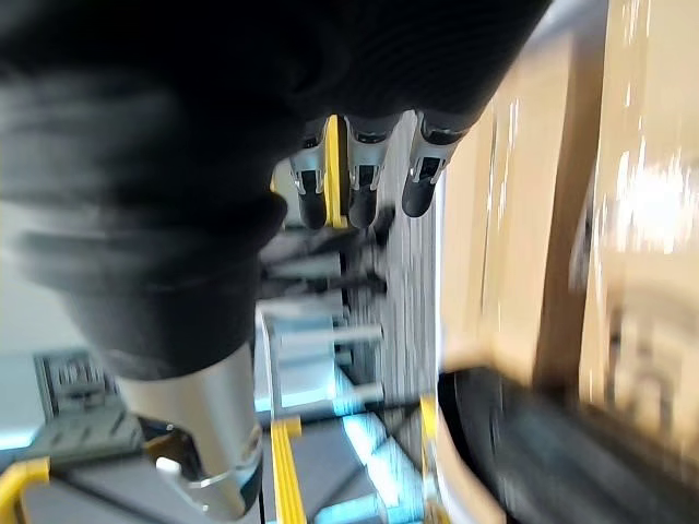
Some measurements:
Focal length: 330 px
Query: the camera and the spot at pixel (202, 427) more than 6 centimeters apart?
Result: yes
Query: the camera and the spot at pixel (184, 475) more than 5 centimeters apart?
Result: yes
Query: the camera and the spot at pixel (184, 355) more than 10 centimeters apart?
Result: no
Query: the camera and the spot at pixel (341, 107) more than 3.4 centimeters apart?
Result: yes
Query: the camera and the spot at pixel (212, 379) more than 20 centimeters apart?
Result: no
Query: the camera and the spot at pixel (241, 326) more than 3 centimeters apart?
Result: yes
